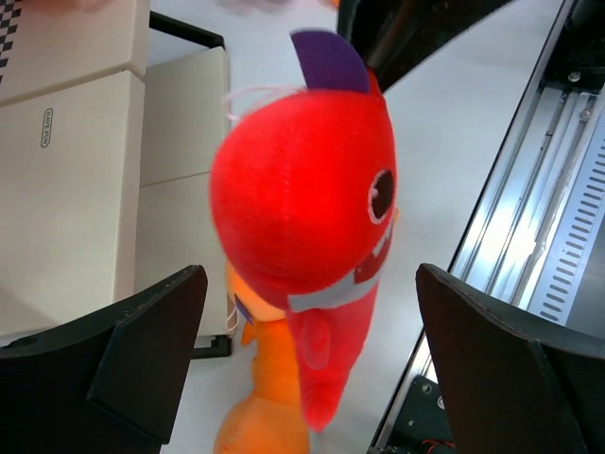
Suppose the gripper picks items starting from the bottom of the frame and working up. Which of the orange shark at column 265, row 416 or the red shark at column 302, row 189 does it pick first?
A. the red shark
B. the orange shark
B
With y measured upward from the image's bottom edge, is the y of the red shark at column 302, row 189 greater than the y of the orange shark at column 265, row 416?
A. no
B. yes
B
